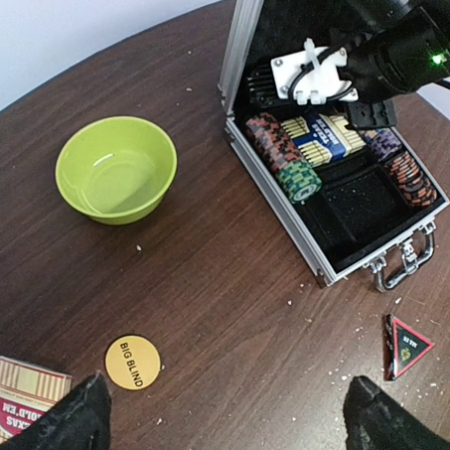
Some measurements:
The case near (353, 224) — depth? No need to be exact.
about 0.35 meters
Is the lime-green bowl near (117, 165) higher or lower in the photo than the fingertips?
higher
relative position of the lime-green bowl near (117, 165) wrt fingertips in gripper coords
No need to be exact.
0.11 meters to the left, 0.01 meters up, 0.27 meters forward
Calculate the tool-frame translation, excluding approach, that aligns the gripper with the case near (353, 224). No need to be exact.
0.14 meters to the right, 0.06 meters down
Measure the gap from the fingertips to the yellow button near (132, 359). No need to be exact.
about 0.20 meters
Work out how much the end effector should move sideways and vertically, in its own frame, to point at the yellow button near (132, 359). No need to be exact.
0.08 meters to the left, 0.13 meters down
